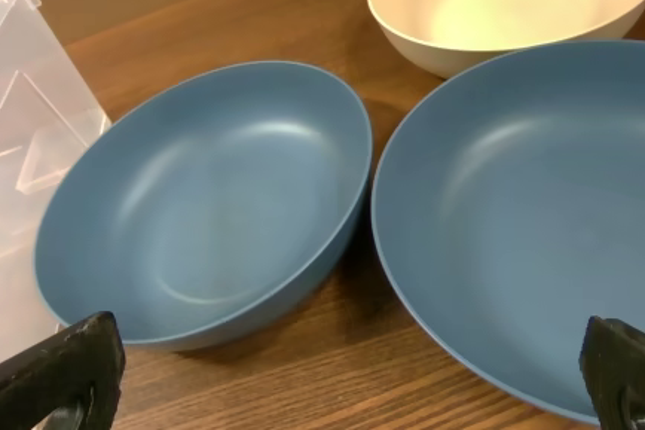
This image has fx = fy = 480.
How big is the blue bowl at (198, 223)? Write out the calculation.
Physical size ≈ 19.1 cm
Opposite edges: (42, 294), (369, 131)
Size in the image = sqrt((369 - 42)^2 + (294 - 131)^2) = 365 px
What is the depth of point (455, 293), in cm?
22.9
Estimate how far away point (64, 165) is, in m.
0.341
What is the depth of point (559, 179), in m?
0.266
